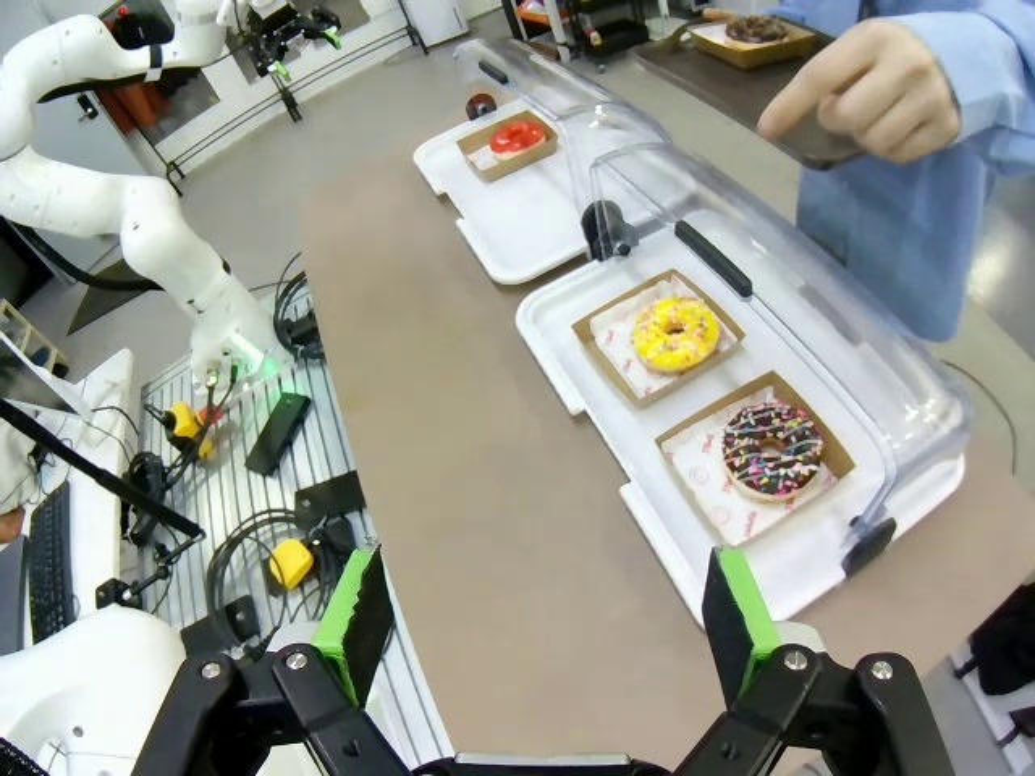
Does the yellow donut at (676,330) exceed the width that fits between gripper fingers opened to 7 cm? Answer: Yes
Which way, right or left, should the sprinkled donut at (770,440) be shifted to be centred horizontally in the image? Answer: Left
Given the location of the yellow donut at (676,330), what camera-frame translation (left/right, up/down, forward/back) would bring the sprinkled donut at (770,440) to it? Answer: Left 5.7 cm / up 11.2 cm / forward 12.2 cm
